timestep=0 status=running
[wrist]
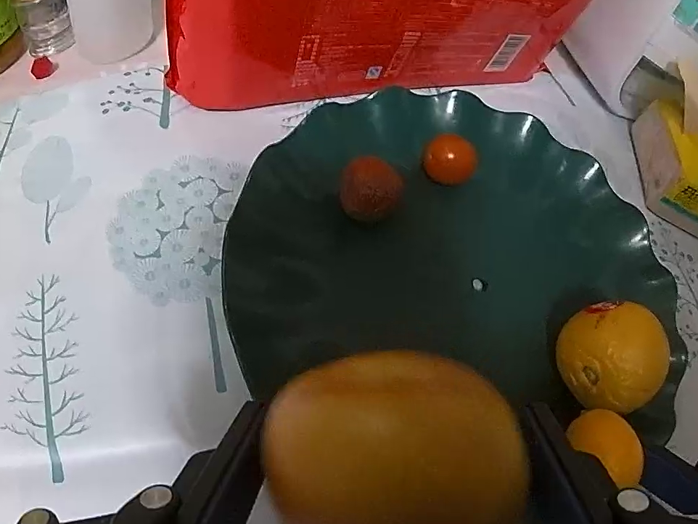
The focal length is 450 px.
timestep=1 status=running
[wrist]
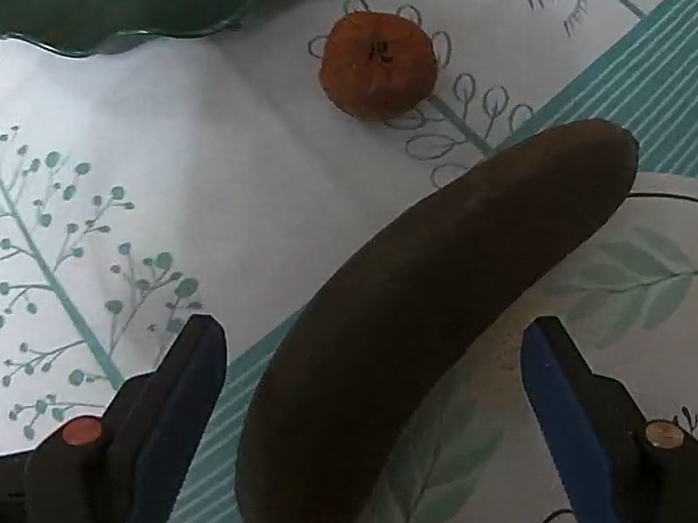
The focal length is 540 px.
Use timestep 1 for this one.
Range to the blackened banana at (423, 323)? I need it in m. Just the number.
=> 0.114
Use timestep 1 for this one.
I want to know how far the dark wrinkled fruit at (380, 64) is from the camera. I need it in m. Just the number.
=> 0.137
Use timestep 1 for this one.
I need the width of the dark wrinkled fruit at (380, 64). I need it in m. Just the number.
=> 0.032
